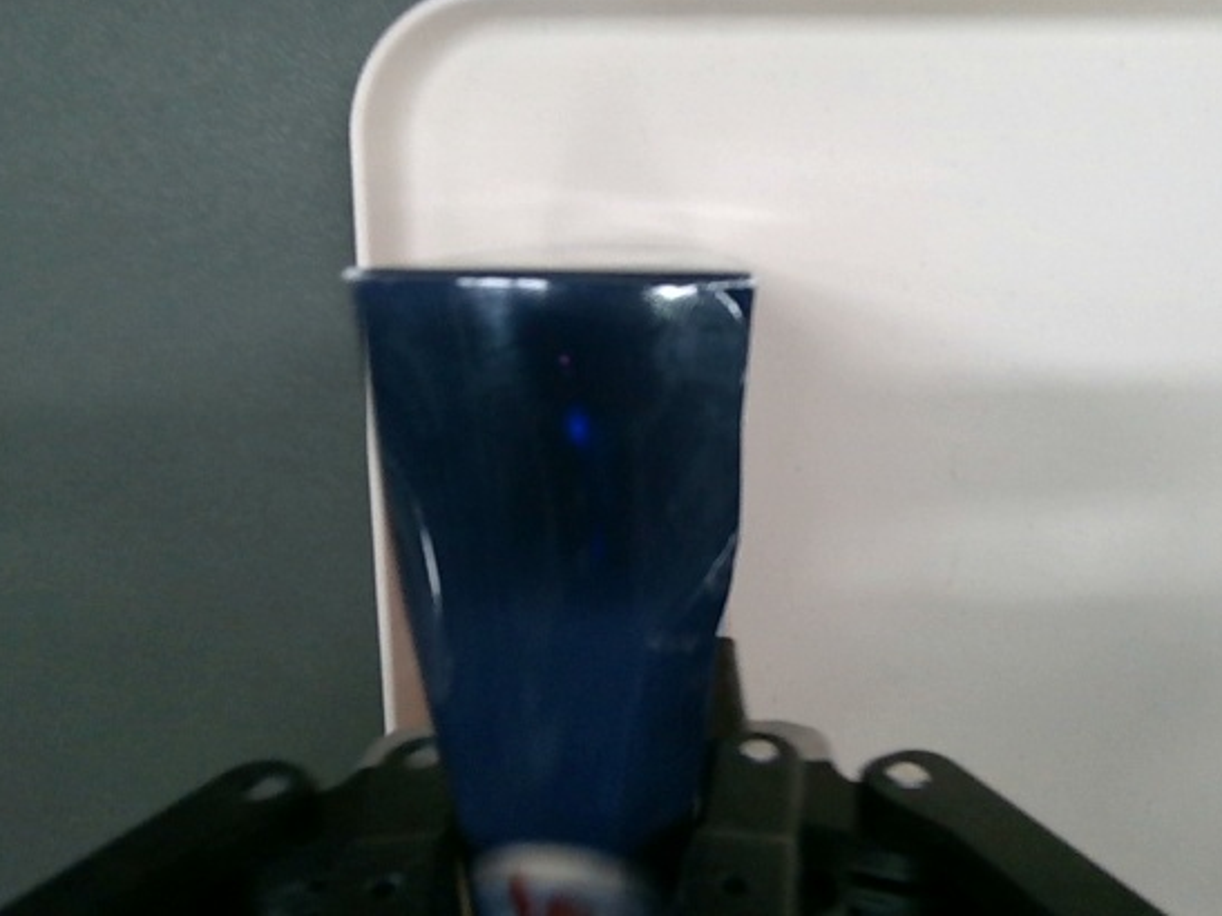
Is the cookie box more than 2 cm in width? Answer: Yes
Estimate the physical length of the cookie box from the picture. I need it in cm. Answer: Approximately 6.7 cm
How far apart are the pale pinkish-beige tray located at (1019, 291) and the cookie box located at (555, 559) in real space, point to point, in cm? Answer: Approximately 13.0 cm
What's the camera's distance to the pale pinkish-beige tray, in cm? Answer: Approximately 18.7 cm
